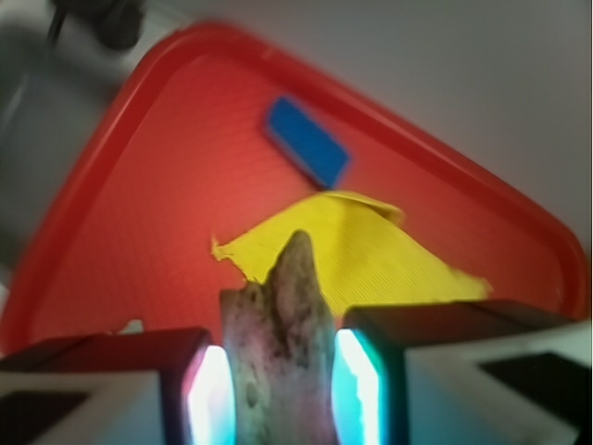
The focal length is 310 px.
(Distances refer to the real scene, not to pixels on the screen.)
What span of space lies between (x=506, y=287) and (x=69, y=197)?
1.068ft

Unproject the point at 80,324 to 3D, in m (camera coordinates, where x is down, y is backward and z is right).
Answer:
(0.065, -0.196, -0.134)

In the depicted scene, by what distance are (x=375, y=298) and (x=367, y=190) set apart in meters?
0.078

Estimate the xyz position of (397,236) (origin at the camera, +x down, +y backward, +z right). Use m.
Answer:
(0.006, -0.199, 0.076)

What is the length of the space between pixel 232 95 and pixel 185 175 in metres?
0.066

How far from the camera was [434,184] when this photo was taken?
231 millimetres

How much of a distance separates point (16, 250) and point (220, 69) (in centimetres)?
19.2

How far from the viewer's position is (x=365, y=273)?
0.203 meters

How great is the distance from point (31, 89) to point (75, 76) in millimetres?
36

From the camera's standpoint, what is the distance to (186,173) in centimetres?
20.8

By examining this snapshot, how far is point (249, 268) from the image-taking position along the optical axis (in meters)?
0.206

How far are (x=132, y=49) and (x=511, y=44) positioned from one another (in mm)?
313

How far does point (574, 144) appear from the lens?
244mm

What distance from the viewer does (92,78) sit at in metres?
0.208

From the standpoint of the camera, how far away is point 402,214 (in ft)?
0.745

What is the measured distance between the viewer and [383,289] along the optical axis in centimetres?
20.4

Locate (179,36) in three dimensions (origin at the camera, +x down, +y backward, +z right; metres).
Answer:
(-0.130, -0.200, -0.070)

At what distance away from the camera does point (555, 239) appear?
23.8 cm
